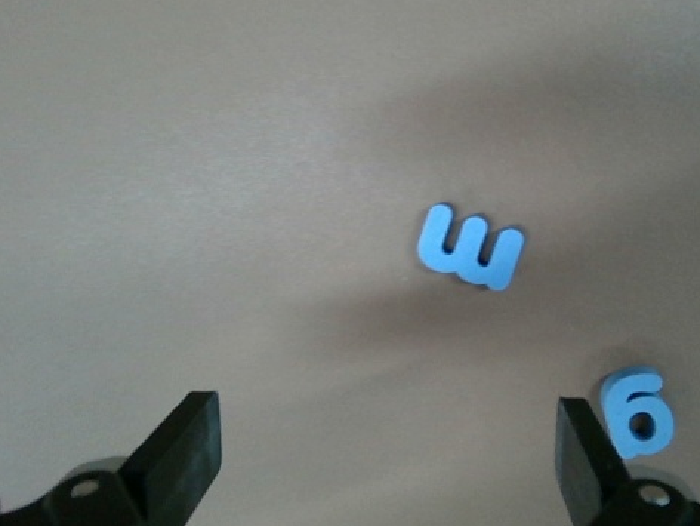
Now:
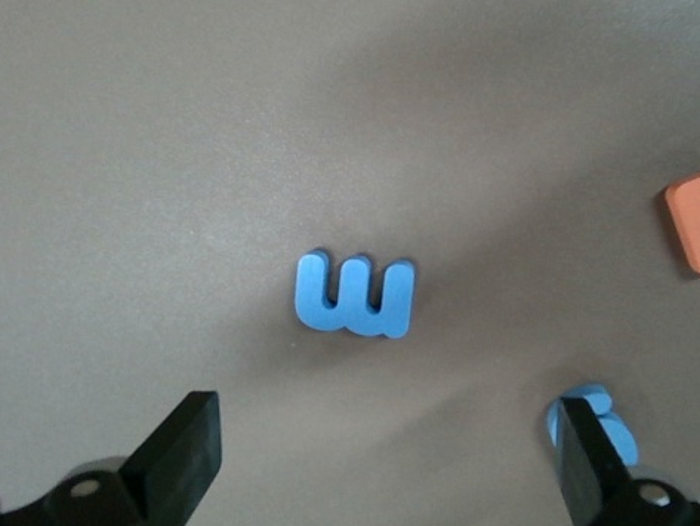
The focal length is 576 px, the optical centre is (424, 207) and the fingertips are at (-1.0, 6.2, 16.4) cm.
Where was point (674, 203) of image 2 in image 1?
out of view
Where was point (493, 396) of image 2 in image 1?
[561, 358]
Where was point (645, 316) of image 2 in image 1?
out of view
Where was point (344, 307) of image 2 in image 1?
[458, 255]
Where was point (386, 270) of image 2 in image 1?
[501, 232]
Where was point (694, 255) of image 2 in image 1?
out of view
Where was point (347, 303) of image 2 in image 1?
[462, 252]
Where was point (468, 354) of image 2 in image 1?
[549, 319]
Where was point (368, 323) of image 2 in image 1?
[475, 273]
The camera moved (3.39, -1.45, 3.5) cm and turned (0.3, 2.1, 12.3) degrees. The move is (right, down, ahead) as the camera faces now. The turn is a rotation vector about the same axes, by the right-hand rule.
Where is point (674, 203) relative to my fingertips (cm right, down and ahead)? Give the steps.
In image 1: out of view, so can't triangulate
Depth by eye: about 17.7 cm
Right of the camera = (x - centre x) * depth / focal length = (674 - 424) * 17.7 / 576 = 7.7 cm
Down from the camera = (y - centre y) * depth / focal length = (203 - 207) * 17.7 / 576 = -0.1 cm
From the fingertips = (right, down, depth) - fingertips = (7.7, -0.1, 17.7) - (-1.0, 6.2, 16.4) = (8.7, -6.3, 1.3) cm
Would the fingertips close on that exact spot? no
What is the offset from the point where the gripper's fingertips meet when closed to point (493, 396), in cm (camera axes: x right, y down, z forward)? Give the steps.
In image 1: (561, 358)
Lens distortion: small
Corrected for the turn = (561, 358) rotated by (-0.3, -2.1, -12.3) degrees = (568, 330)
Disparity in x = 568 - 493 = 75 px
Pixels from centre = 568 - 424 = 144 px
Depth = (focal length * move right - pixels from centre * move ahead) / disparity = (576 * 3.39 - 144 * 3.5) / 75 = (1952.64 - 504) / 75 = 1448.64 / 75 = 19.3 cm
Right of the camera = (x - centre x) * depth / focal length = (493 - 424) * 19.3 / 576 = 2.3 cm
Down from the camera = (y - centre y) * depth / focal length = (396 - 207) * 19.3 / 576 = 6.3 cm
From the fingertips = (right, down, depth) - fingertips = (2.3, 6.3, 19.3) - (-1.0, 6.2, 16.4) = (3.3, 0.1, 2.9) cm
Would the fingertips close on that exact spot? no
